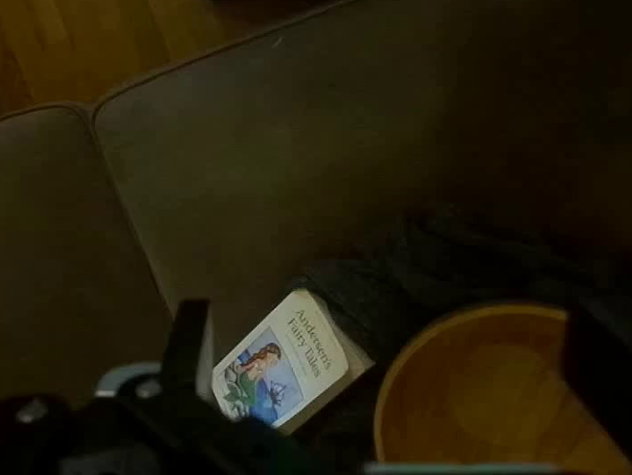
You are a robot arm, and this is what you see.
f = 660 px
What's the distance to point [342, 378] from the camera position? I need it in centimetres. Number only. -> 73.1
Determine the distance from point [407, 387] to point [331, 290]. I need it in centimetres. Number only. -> 13.4
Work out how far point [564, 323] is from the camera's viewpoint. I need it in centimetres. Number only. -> 66.4
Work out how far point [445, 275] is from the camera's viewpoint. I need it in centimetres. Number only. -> 73.9
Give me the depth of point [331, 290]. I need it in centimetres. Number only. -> 75.1
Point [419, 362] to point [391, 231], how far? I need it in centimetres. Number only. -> 16.0
